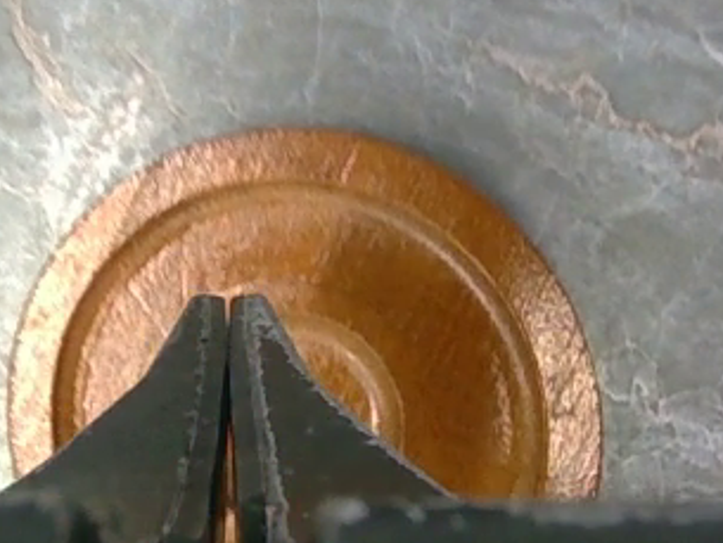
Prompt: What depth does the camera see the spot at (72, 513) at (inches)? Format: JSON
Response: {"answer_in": 1.4}

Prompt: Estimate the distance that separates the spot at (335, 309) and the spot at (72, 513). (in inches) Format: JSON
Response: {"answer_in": 6.0}

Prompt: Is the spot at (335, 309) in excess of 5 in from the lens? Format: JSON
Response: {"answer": true}

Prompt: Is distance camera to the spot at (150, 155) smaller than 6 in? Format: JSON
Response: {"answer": false}

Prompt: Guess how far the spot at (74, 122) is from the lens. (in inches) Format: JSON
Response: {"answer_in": 7.7}

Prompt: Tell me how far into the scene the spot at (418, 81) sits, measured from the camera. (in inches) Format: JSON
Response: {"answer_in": 7.5}

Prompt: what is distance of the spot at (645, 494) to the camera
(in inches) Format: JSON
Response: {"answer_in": 7.8}

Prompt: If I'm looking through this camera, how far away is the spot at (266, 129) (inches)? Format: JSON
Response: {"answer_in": 7.6}

